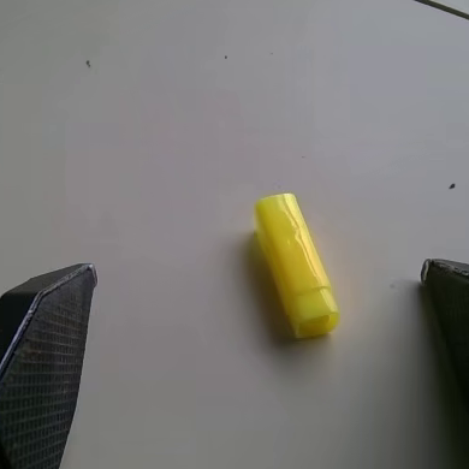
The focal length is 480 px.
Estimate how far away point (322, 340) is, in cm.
9.9
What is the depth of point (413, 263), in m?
0.107
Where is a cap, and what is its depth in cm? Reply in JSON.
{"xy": [295, 267], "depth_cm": 9.6}
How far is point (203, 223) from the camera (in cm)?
11.6
